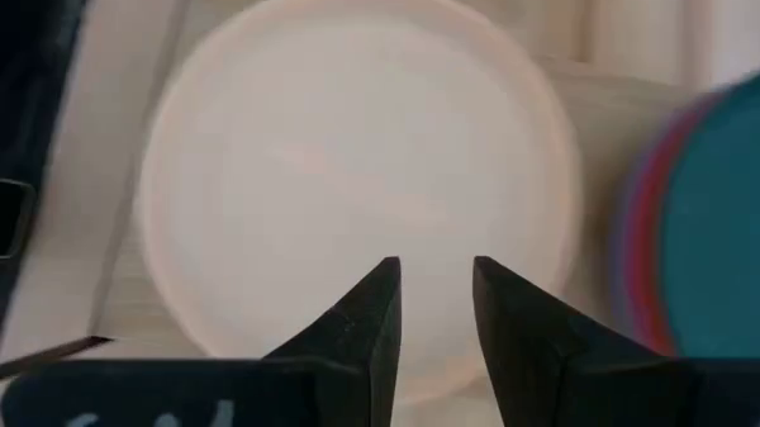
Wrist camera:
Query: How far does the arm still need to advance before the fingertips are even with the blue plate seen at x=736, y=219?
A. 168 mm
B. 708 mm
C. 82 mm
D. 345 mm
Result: C
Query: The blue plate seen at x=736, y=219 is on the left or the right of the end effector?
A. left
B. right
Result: B
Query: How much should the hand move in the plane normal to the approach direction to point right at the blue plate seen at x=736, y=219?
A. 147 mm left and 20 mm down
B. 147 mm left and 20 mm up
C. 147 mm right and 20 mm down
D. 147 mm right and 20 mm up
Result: C
